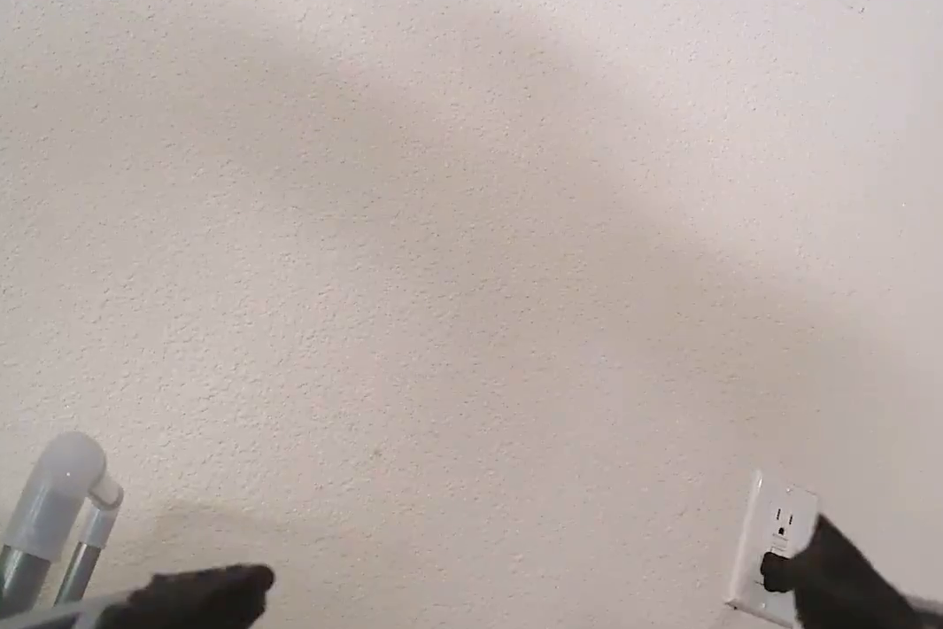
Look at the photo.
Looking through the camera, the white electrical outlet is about 68.7cm away.
